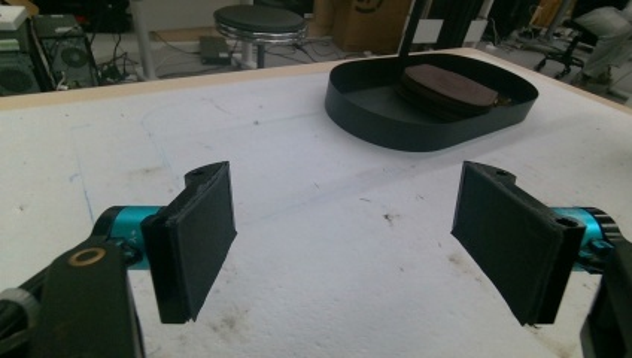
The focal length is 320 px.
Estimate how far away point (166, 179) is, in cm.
23.1
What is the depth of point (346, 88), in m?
0.39
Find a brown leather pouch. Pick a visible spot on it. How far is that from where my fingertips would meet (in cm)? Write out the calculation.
Where the fingertips would meet: at (343, 200), depth ≈ 11.4 cm
Brown leather pouch: at (450, 96), depth ≈ 35.0 cm
Ahead = object depth - fingertip depth = 35.0 - 11.4 = 23.6 cm
Right of the fingertips ≈ 13.6 cm
Down from the fingertips ≈ -9.7 cm
Distance = √(ahead² + right² + down²) = √(23.6² + 13.6² + (-9.7)²) = 28.9 cm
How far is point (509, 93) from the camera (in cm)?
44.3
